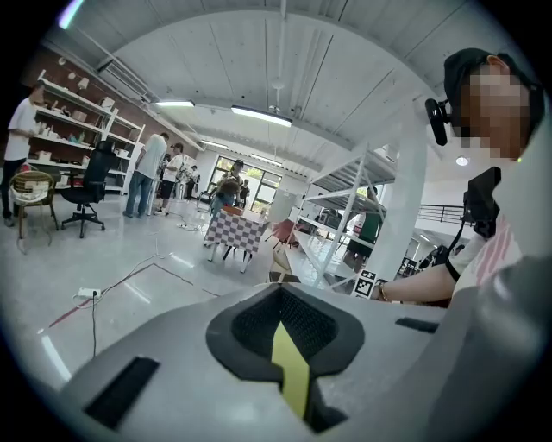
Of the point at (245, 122) and the point at (378, 244), the lower depth value goes to the point at (378, 244).
The depth at the point at (313, 255) is 165 centimetres.
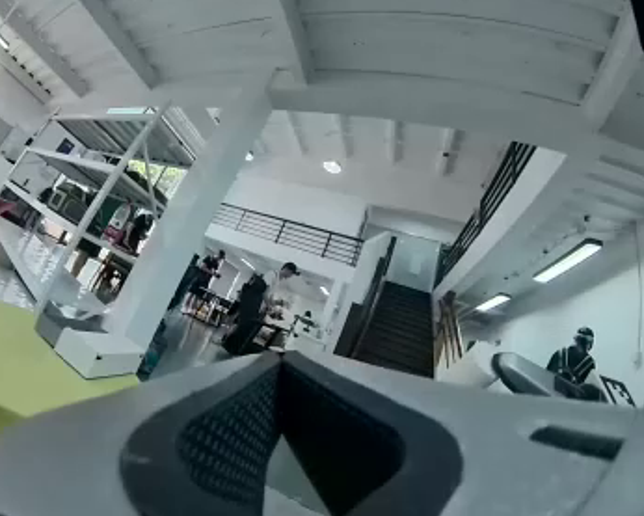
Of the point at (300, 185) and the point at (142, 45), the lower depth value goes to the point at (142, 45).
The depth at the point at (456, 287) is 522 centimetres.
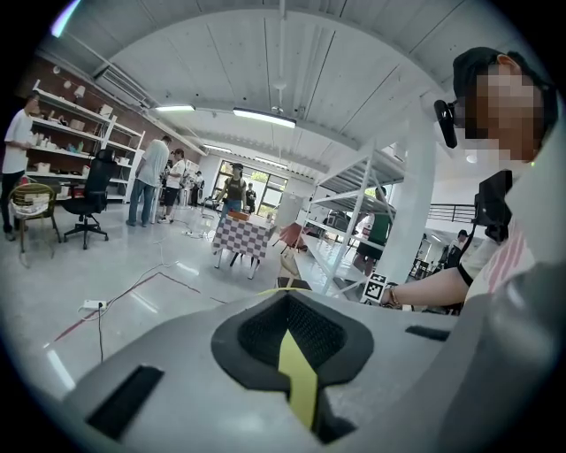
Of the point at (307, 265) and the point at (374, 296), the lower depth value goes to the point at (374, 296).
The depth at the point at (284, 208) is 581 centimetres.
